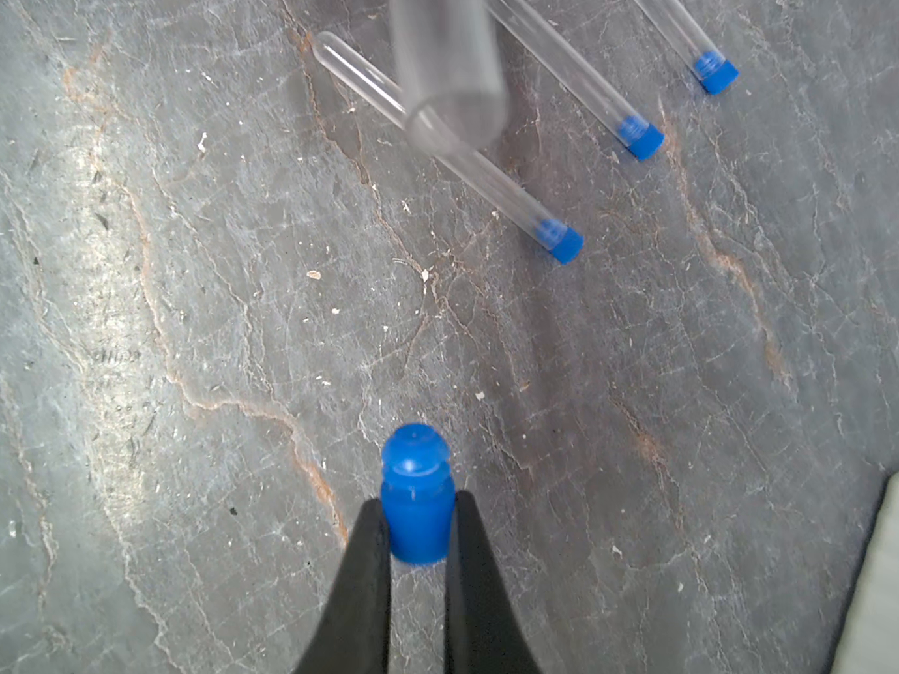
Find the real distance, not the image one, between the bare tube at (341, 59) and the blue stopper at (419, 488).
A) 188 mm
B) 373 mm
A) 188 mm
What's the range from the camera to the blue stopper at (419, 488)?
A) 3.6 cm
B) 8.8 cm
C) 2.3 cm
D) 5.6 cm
B) 8.8 cm
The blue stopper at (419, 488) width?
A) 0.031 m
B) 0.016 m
B) 0.016 m
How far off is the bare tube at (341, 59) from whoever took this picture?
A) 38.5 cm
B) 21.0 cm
B) 21.0 cm
